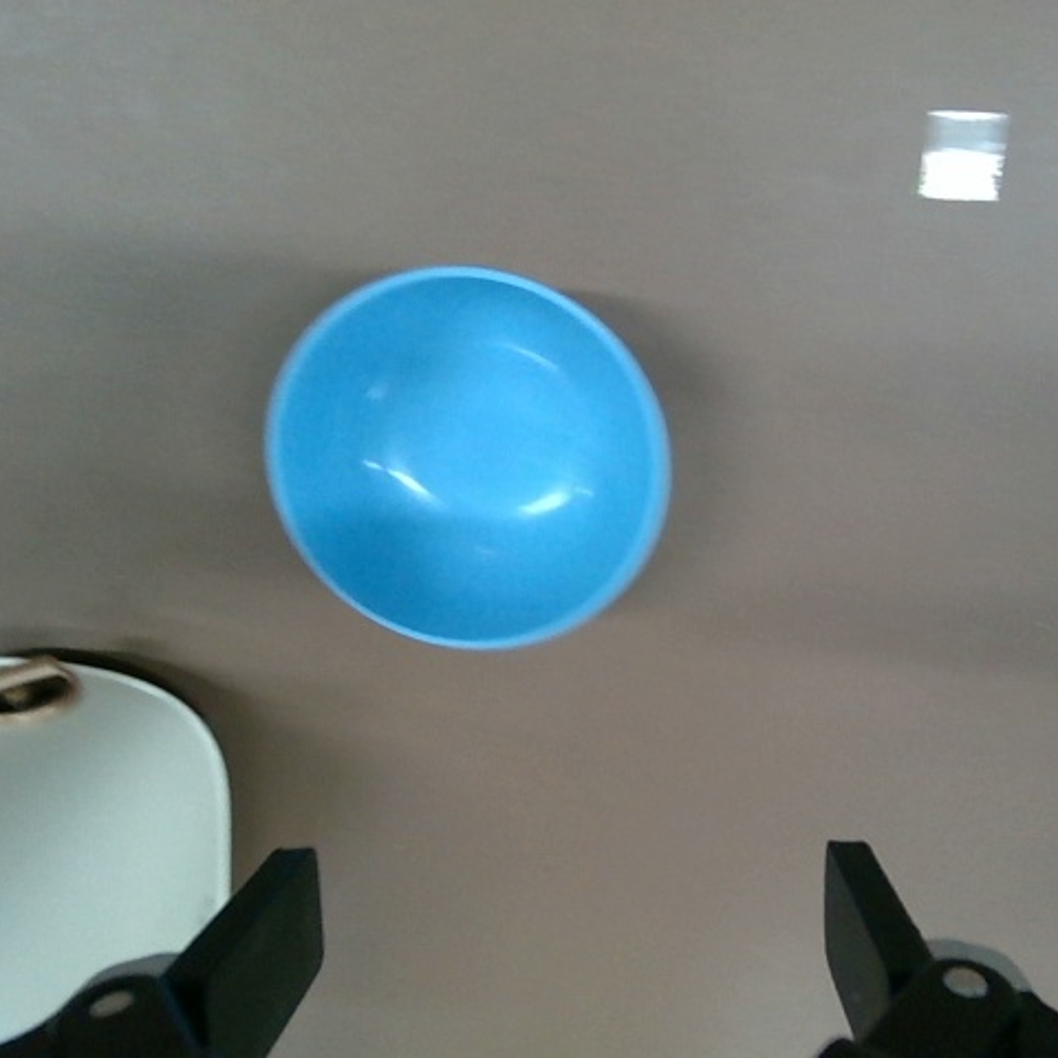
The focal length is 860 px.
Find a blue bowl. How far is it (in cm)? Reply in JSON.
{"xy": [470, 435], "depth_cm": 33.2}
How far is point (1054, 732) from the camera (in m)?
0.397
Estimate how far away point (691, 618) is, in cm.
37.3
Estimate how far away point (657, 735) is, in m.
0.392
